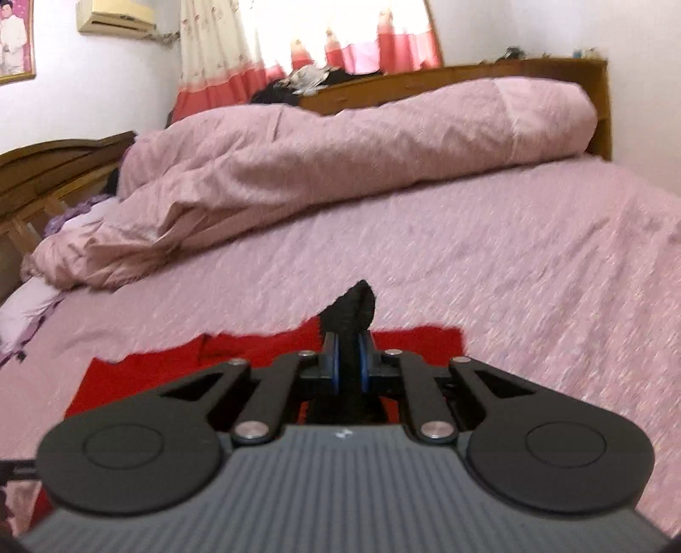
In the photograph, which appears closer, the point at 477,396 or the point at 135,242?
the point at 477,396

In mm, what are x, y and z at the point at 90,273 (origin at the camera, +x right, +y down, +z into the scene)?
(-661, 26, 628)

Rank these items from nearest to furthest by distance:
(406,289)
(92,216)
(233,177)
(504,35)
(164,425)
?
(164,425)
(406,289)
(233,177)
(92,216)
(504,35)

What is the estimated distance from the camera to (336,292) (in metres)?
0.391

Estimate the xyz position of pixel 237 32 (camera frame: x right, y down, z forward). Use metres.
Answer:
(-0.897, -1.921, 2.006)

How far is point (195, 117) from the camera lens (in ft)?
3.494

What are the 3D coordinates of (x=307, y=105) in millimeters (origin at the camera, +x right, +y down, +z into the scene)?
(-267, -1120, 2039)

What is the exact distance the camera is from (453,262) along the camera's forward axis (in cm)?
37.0

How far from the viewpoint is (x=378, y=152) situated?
573 mm

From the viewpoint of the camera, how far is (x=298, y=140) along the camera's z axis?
0.598 meters

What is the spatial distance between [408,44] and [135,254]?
95.41 inches

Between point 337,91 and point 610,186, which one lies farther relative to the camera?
point 337,91

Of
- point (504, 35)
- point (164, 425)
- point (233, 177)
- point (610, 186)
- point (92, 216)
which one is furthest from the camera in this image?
point (504, 35)

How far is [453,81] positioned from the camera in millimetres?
1888

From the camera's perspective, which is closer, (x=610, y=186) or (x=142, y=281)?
(x=610, y=186)

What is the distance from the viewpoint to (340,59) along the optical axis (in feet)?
7.288

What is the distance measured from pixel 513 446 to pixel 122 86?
266.1cm

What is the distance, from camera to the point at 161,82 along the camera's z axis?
6.810 feet

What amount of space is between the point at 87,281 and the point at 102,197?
0.967 m

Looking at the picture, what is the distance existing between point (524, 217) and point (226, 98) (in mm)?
2520

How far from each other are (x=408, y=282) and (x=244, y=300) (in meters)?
0.224

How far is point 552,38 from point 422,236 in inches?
89.77

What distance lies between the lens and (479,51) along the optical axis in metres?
2.019
